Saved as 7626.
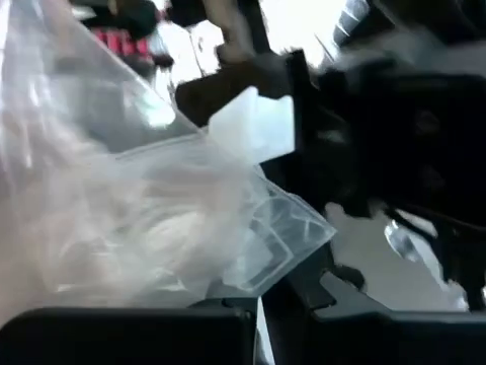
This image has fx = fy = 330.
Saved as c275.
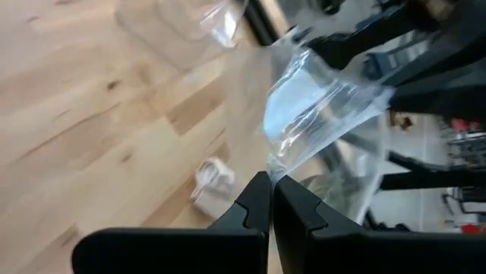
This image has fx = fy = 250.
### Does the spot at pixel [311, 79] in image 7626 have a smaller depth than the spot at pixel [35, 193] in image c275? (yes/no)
Yes.

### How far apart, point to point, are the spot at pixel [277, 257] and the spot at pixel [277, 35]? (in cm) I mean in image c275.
52.2 cm.

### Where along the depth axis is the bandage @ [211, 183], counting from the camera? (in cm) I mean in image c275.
41.4 cm.

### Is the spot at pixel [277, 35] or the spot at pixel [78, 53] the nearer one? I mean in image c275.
The spot at pixel [78, 53].

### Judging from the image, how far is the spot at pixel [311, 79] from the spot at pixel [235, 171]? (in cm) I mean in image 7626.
3.8 cm.

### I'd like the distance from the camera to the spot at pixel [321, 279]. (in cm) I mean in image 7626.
7.1 cm.

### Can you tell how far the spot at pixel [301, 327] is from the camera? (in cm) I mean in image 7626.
6.3 cm.

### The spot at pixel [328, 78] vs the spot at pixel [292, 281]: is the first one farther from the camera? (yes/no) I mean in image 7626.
Yes.

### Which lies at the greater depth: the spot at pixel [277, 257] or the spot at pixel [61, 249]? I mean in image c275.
The spot at pixel [277, 257].

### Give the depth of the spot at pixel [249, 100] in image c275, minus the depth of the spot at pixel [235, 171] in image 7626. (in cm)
43.6 cm.

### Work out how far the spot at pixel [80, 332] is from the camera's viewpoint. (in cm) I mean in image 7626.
3.4 cm.

